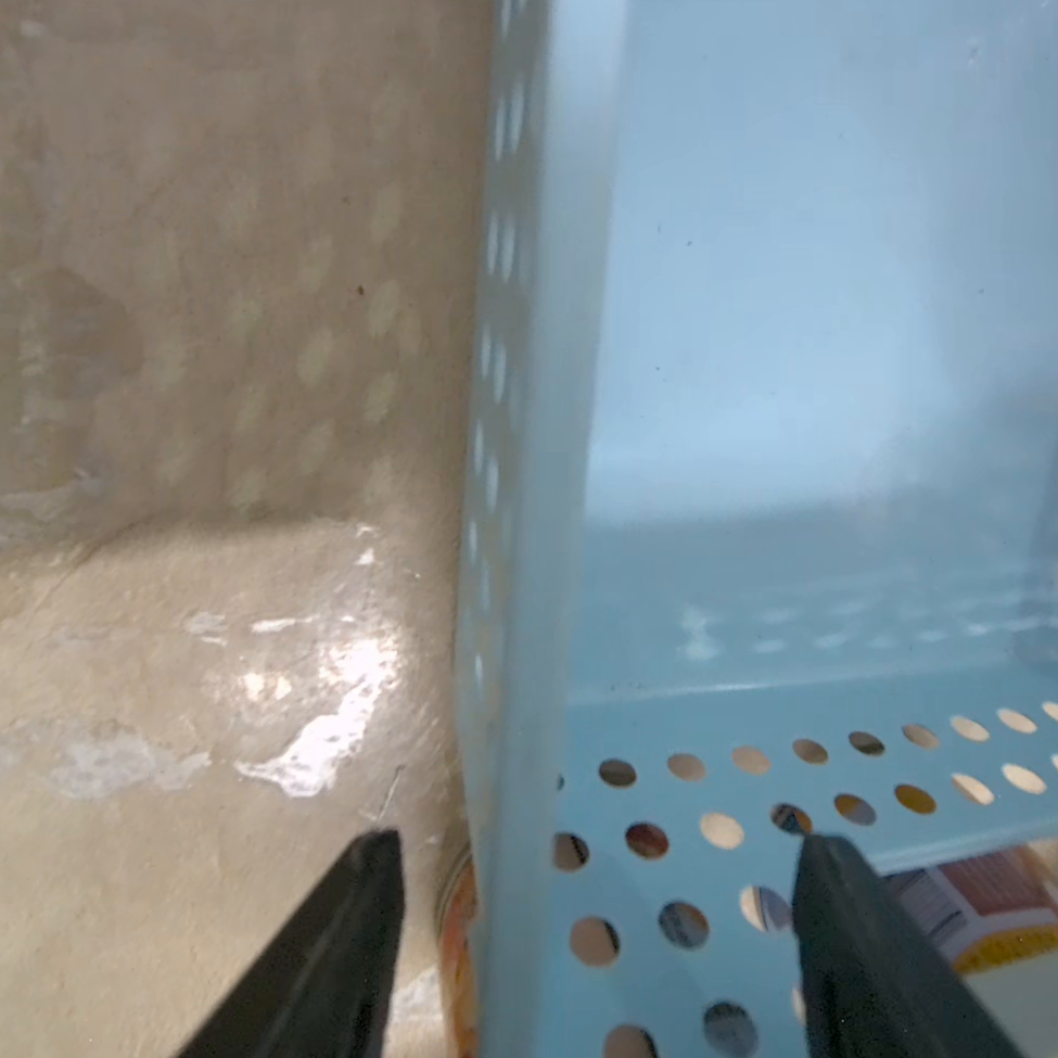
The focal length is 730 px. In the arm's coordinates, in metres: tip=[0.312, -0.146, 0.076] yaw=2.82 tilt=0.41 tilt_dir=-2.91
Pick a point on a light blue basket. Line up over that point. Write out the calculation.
Light blue basket: pixel (1042, 362)
Going straight down, the gripper lands at: (514, 648)
Offset right in the image ≈ 0.129 m
Offset up in the image ≈ 0.050 m
Image right, in the arm's axes = (cos(yaw), sin(yaw)) = (cos(2.82), sin(2.82)) = (-0.949, 0.316)
Image up, in the arm's axes = (-sin(yaw), cos(yaw)) = (-0.316, -0.949)
Move = offset right × image right + offset up × image up = 0.129 × (-0.949, 0.316) + 0.050 × (-0.316, -0.949) = (-0.138, -0.007) m
Target = tip + move = (0.312, -0.146) + (-0.138, -0.007) = (0.174, -0.153) m
Distance to move = √((-0.138)² + (-0.007)²) = 0.138 m
Lined up before moving (within 0.02 m)? 0.138 ≥ 0.02, so no
